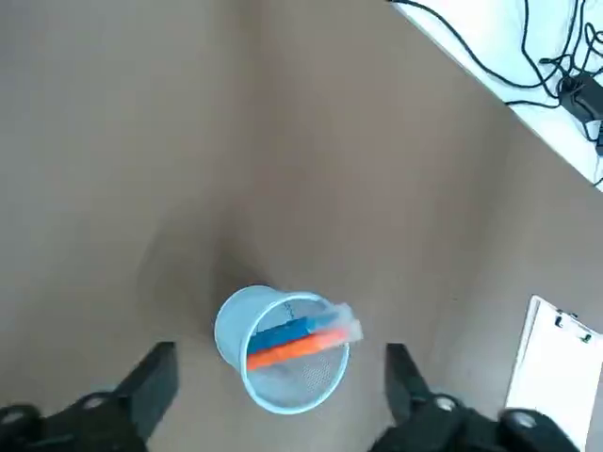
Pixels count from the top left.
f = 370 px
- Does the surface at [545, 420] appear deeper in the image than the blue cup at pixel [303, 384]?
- No.
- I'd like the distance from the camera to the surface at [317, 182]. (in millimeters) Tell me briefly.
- Looking through the camera, the surface at [317, 182] is about 398mm away.
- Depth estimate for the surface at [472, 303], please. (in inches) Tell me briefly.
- From the lens, the surface at [472, 303] is about 19.7in away.
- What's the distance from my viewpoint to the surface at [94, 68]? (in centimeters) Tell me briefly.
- The estimated depth of the surface at [94, 68] from the camera is 30.5cm.
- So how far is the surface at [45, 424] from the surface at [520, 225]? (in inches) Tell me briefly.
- The distance separating the surface at [45, 424] and the surface at [520, 225] is roughly 24.1in.
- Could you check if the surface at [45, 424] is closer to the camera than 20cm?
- Yes.
